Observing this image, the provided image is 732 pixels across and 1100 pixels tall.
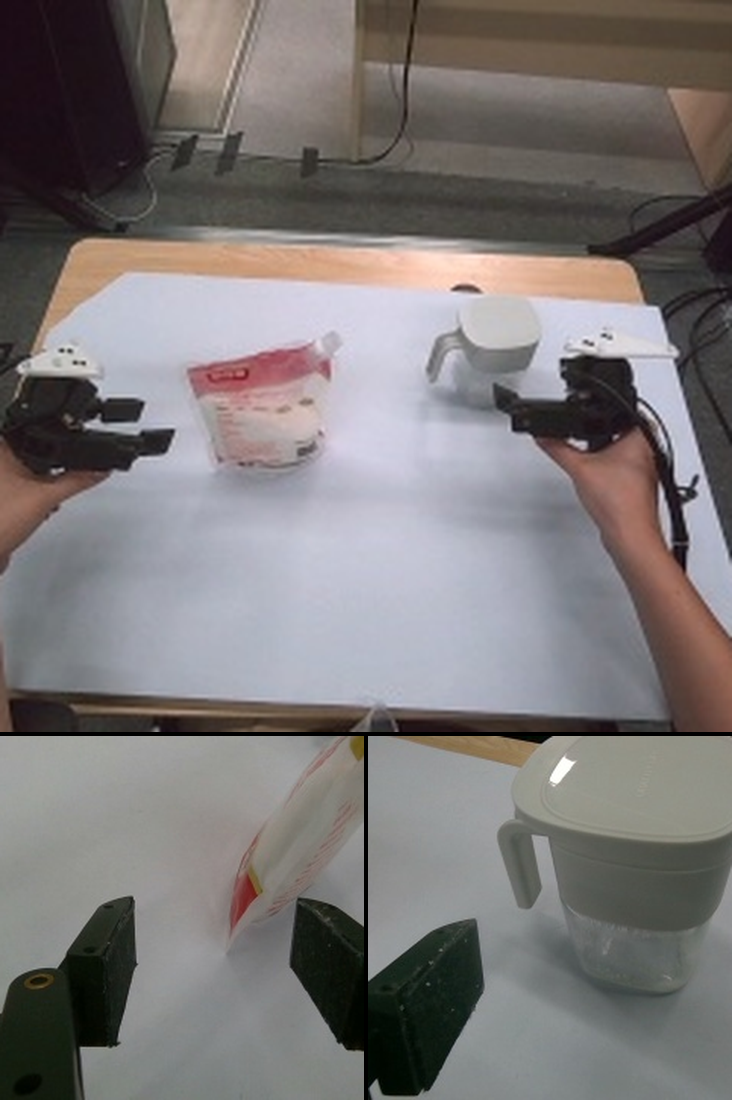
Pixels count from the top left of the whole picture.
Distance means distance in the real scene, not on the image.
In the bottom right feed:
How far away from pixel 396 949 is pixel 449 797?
0.181 meters

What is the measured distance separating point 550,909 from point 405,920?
0.353 feet

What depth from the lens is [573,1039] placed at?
0.177 metres

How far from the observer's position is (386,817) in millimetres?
347

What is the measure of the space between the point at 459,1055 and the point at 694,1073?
124 millimetres

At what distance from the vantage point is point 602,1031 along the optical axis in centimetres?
17.7

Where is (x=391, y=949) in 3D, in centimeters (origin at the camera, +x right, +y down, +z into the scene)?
(-10.7, 2.1, 24.3)

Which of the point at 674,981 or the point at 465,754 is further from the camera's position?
the point at 465,754

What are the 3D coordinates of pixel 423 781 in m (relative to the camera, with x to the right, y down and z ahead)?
(-0.135, -0.148, 0.379)

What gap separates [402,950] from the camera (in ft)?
0.788

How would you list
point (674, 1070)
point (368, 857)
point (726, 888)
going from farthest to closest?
point (368, 857), point (726, 888), point (674, 1070)

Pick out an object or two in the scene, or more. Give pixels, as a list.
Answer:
- jug (640, 833)

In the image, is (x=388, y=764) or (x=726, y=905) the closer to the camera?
(x=726, y=905)

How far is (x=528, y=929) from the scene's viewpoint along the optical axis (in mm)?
229

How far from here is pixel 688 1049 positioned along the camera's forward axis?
0.161 m

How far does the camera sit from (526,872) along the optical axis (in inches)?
7.10

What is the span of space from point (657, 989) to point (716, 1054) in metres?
0.044

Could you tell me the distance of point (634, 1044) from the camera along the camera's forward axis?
16.9 centimetres
